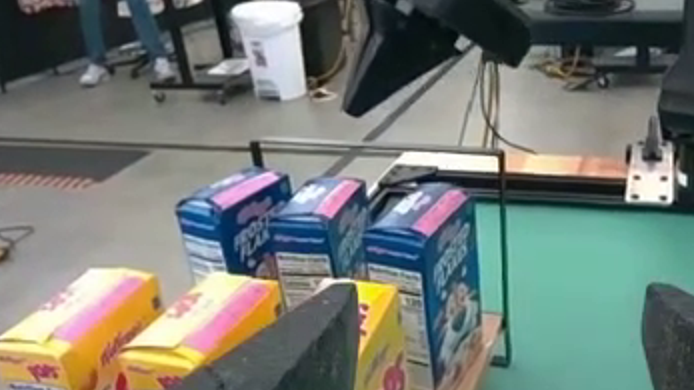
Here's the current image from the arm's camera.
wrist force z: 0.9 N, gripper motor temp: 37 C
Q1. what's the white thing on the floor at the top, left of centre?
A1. a white plastic bucket or bin

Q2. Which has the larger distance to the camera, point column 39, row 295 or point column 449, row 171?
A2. Point column 39, row 295.

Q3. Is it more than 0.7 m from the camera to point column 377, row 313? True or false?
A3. False.

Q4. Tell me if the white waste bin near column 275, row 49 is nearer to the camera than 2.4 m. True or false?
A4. False.

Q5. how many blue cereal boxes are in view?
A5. There are three blue cereal boxes.

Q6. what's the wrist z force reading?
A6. The wrist z force reads 0.9 N.

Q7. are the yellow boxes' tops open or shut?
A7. shut

